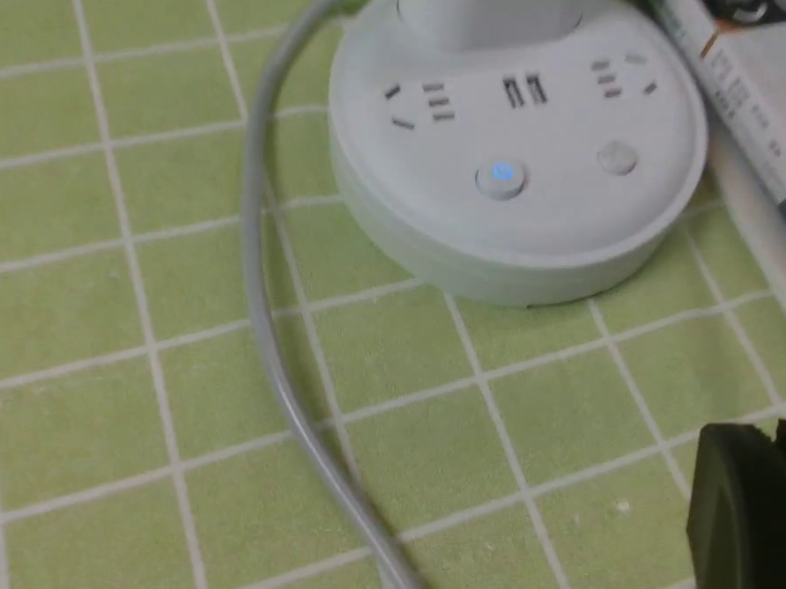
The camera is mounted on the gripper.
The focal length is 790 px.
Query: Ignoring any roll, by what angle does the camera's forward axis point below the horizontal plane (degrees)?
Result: 64
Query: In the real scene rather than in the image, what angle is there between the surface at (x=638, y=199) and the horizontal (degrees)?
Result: 11
